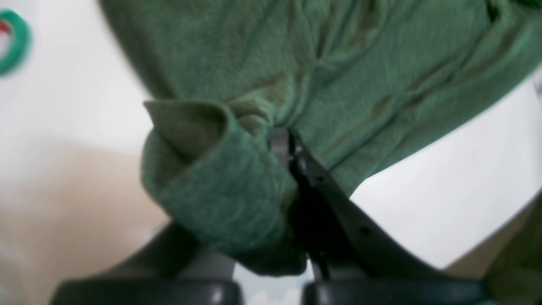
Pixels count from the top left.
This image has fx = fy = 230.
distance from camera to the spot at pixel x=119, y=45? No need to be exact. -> Roughly 0.18 meters.
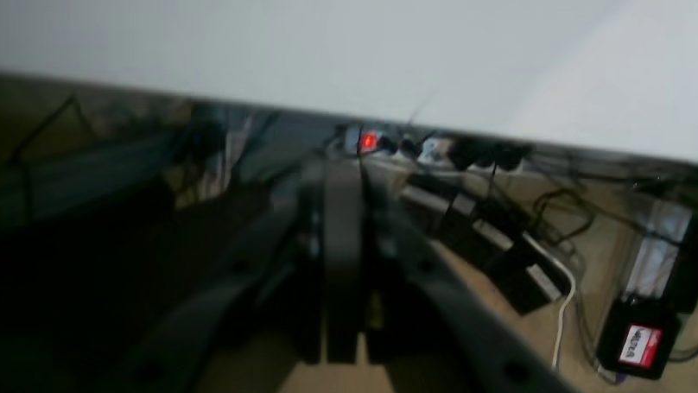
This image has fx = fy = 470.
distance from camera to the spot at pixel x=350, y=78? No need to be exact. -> Roughly 0.16 meters.
